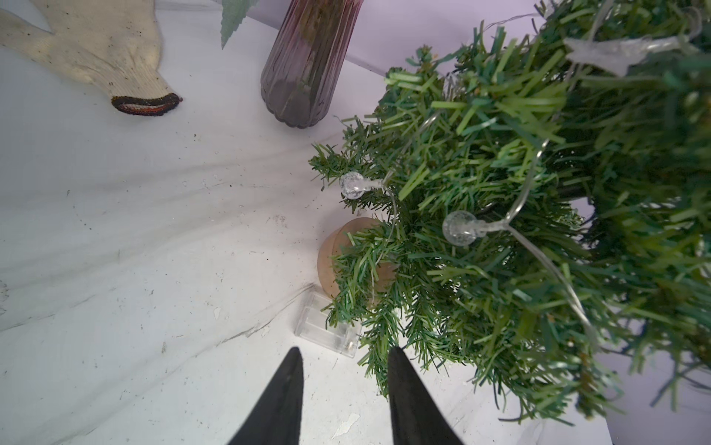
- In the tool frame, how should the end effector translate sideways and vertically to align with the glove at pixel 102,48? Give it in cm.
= left: 28.1, then up: 12.2
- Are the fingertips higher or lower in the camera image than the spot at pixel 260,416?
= higher
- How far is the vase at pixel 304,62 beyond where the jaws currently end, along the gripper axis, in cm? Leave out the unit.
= 27.3
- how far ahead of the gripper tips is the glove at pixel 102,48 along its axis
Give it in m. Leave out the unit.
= 0.272
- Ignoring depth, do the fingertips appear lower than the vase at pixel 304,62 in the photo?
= yes
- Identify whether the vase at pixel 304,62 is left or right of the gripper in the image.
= left
